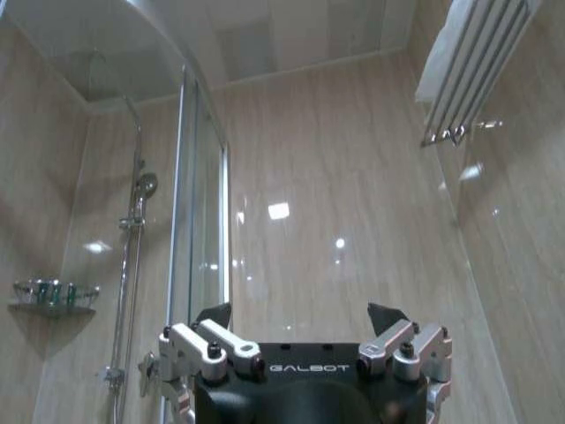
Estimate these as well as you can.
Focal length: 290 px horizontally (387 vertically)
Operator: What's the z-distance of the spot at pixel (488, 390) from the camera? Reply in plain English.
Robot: The spot at pixel (488, 390) sits about 1097 mm away.
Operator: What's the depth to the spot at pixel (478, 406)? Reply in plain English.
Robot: It's roughly 1084 mm from the lens.
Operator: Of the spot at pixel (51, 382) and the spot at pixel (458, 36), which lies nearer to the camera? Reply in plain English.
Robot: The spot at pixel (458, 36).
